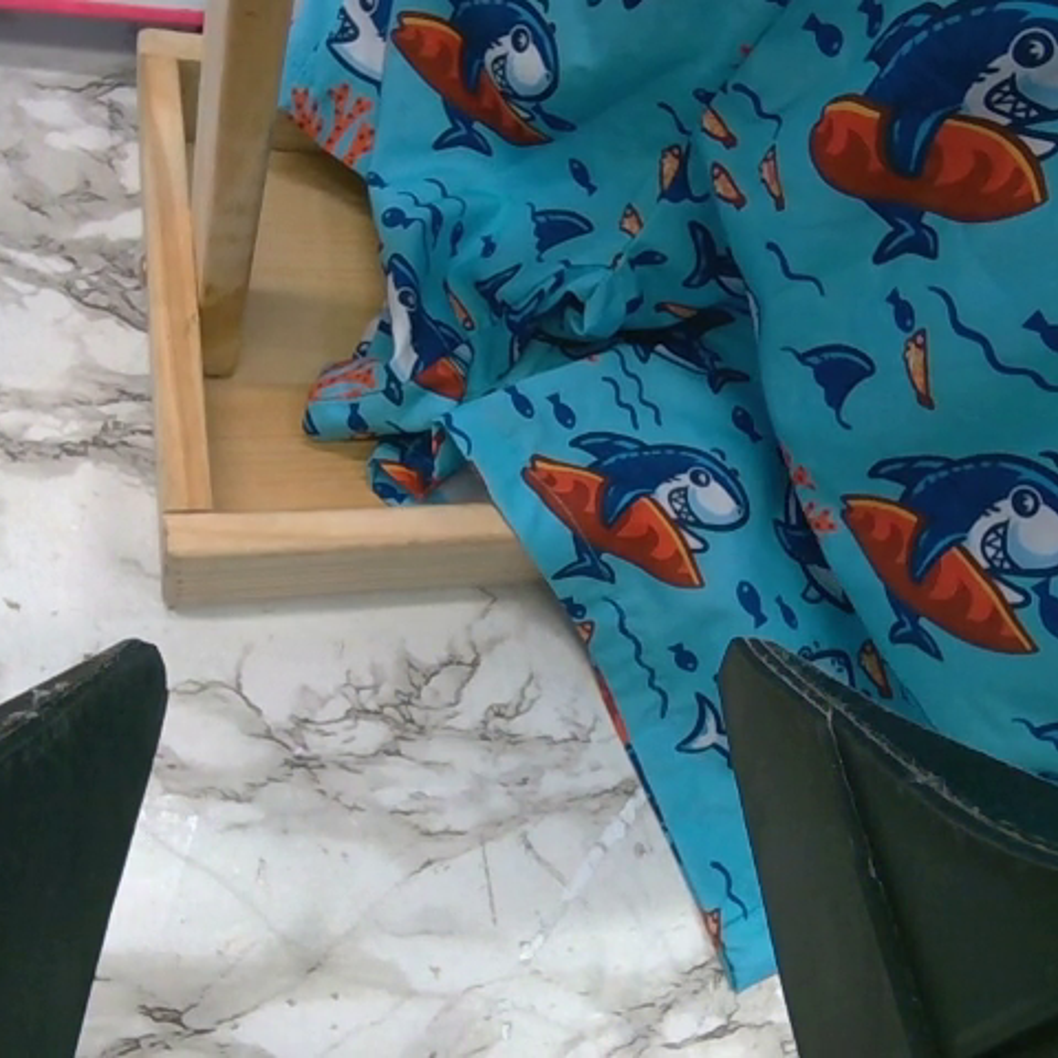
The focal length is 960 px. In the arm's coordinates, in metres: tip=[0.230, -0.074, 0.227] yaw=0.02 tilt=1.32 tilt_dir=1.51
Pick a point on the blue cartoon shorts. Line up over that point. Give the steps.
Blue cartoon shorts: pixel (895, 331)
Going straight down, the gripper lands at: (276, 843)
Gap right in the picture ~ 0.158 m
Gap up in the picture ~ 0.138 m
Picture right, in the arm's axes = (cos(yaw), sin(yaw)) = (cos(0.02), sin(0.02)) = (1.000, 0.020)
Picture up, in the arm's axes = (-sin(yaw), cos(yaw)) = (-0.020, 1.000)
Move = gap right * picture right + gap up * picture up = 0.158 * (1.000, 0.020) + 0.138 * (-0.020, 1.000) = (0.155, 0.141) m
Goal = tip + move = (0.230, -0.074) + (0.155, 0.141) = (0.385, 0.067) m
Distance to move = sqrt(0.155**2 + 0.141**2) = 0.210 m
Lined up before the move (within 0.02 m)? 0.210 >= 0.02, so no
